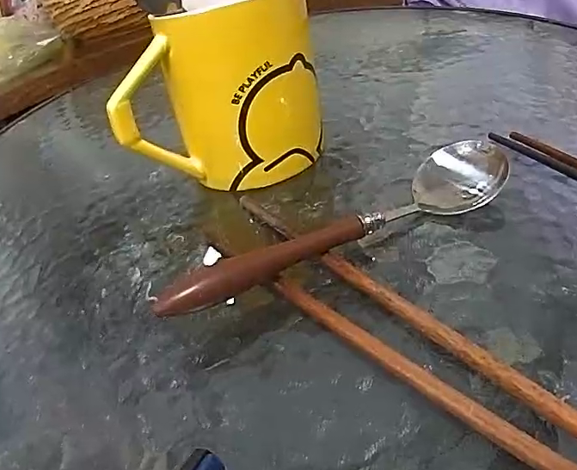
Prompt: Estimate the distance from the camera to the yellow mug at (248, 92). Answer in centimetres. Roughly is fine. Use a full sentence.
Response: The depth at the yellow mug at (248, 92) is 26 cm.

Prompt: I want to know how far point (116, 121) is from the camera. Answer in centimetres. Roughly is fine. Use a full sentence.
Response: From the lens, point (116, 121) is about 26 cm away.

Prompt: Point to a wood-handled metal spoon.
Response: (327, 233)

